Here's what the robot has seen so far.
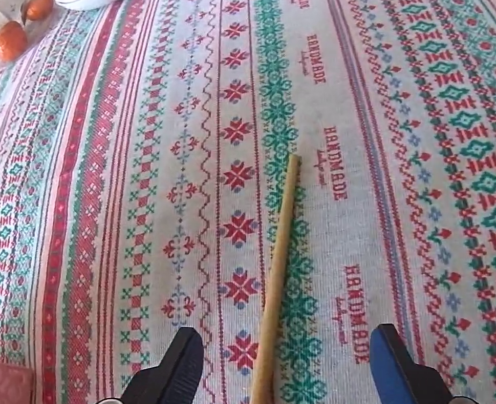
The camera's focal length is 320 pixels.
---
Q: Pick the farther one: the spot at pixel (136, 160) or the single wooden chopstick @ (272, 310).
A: the spot at pixel (136, 160)
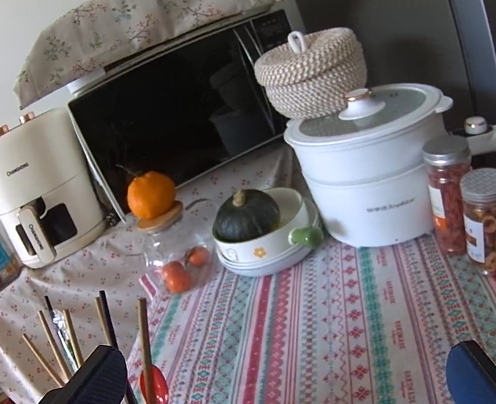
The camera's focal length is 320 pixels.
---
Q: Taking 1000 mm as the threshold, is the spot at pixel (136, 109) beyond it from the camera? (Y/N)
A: N
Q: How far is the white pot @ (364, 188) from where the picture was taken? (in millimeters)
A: 475 mm
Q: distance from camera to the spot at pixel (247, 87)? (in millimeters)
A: 737 mm
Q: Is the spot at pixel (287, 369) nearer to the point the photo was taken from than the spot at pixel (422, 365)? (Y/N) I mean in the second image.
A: N
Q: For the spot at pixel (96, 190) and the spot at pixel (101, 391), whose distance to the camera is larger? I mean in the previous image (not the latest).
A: the spot at pixel (96, 190)
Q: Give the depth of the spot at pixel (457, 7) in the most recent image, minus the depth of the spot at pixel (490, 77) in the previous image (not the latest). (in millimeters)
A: 353 mm
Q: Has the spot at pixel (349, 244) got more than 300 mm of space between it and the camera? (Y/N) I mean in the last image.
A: Y
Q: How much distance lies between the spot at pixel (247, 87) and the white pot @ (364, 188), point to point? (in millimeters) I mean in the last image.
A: 371 mm
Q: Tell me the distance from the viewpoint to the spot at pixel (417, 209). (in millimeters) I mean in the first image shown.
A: 152 mm
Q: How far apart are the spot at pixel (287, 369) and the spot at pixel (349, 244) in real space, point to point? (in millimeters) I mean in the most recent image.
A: 227 mm
